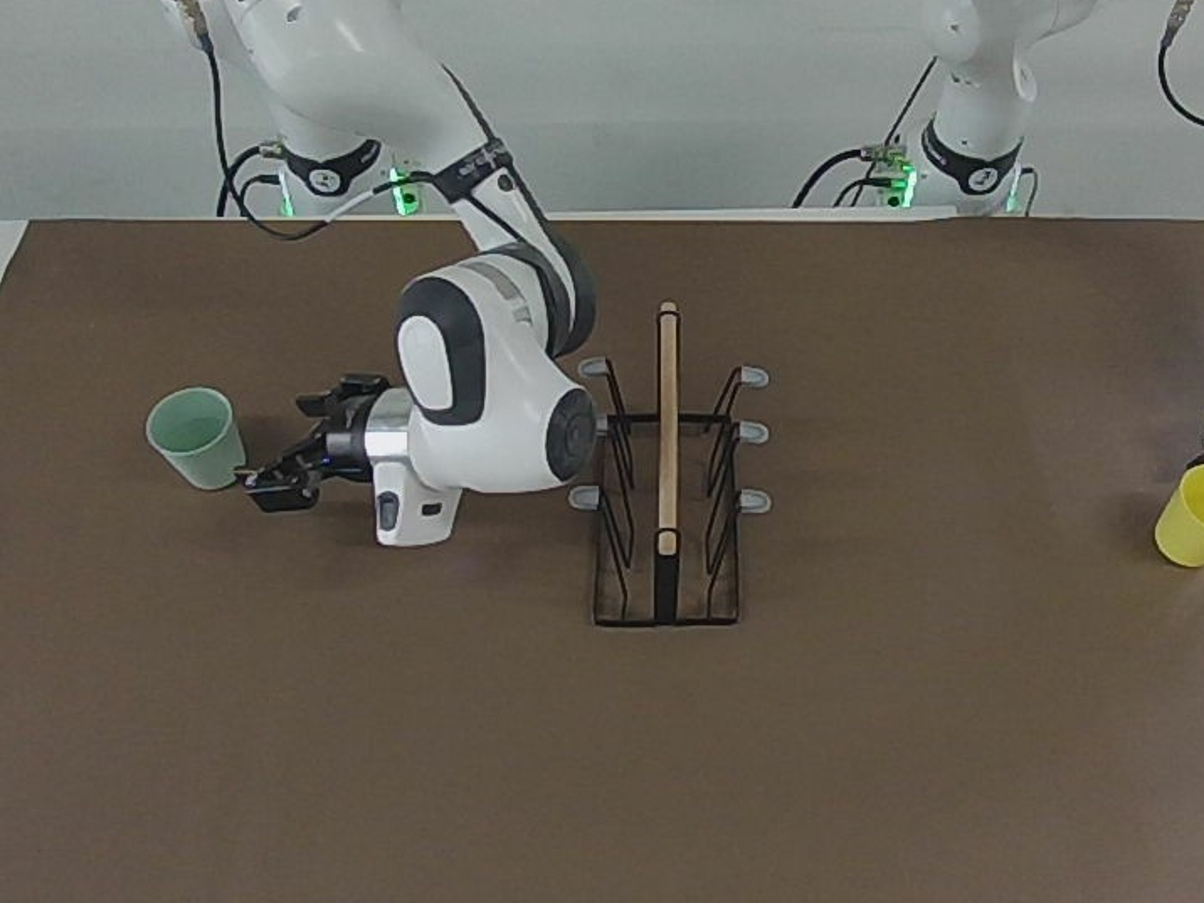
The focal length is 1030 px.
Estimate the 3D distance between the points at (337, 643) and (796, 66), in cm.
132.1
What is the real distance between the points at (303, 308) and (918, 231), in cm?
72.6
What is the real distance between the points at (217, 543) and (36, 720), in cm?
20.5
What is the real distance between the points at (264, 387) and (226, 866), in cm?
48.2
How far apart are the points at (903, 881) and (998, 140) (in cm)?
86.8
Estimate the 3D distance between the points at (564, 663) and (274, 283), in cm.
57.4
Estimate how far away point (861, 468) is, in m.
1.048
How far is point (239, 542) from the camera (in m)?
0.985
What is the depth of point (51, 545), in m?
0.978
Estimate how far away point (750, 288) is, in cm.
119.0
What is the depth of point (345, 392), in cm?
95.0
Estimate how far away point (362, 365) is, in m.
1.110
